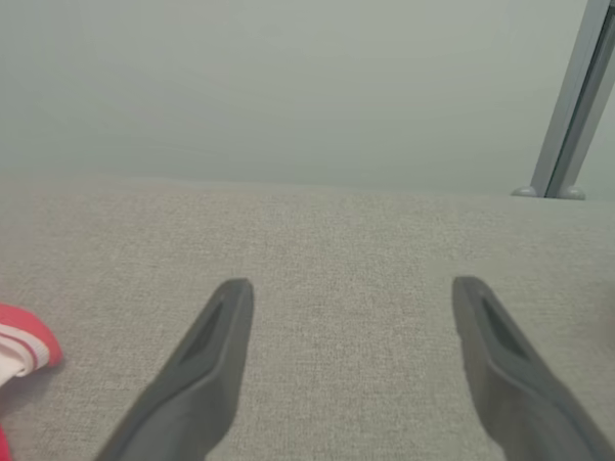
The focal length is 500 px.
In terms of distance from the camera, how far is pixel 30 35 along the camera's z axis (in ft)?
1.988

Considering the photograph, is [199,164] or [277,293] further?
[199,164]

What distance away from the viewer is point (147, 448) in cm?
6.8

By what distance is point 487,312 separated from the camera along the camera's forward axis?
3.55 inches

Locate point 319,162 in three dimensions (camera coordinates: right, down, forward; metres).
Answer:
(0.018, -0.091, 0.682)

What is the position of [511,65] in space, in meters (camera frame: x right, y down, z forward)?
(0.253, -0.205, 0.612)

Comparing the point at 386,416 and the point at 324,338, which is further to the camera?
the point at 324,338

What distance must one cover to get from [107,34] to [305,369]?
1.727 feet

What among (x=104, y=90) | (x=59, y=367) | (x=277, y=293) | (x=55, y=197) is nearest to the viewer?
(x=59, y=367)

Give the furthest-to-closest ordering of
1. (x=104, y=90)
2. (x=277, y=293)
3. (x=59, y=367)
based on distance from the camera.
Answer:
1. (x=104, y=90)
2. (x=277, y=293)
3. (x=59, y=367)

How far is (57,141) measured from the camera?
2.202 ft

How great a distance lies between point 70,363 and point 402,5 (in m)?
0.523

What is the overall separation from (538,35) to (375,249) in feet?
1.468

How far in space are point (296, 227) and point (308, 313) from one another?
93 millimetres

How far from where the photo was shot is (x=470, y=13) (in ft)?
1.918

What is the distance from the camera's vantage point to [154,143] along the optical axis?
0.671m

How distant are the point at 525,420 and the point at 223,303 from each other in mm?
56

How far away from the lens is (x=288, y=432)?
19.4 cm

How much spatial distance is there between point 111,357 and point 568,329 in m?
0.222

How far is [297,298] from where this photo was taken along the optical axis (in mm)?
263

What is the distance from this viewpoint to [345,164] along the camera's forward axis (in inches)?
26.88

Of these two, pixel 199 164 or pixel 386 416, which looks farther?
pixel 199 164

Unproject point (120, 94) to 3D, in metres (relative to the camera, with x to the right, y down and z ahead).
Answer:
(-0.223, -0.163, 0.640)
